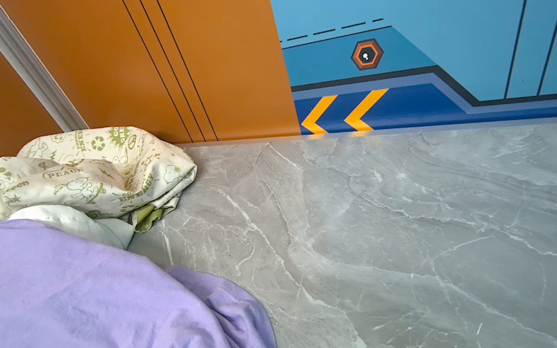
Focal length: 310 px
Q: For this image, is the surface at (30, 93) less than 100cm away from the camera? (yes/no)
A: yes
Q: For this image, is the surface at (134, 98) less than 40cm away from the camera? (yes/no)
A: no
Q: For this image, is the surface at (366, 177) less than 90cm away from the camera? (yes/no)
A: yes
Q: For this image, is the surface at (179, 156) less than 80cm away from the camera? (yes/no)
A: yes
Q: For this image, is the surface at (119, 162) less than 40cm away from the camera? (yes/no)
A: no
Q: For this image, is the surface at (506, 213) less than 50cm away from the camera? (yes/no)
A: yes
